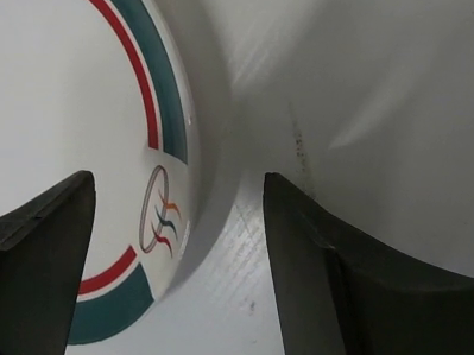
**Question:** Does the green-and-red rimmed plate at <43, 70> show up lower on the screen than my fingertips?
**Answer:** no

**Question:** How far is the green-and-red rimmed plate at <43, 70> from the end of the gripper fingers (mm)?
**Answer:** approx 78 mm

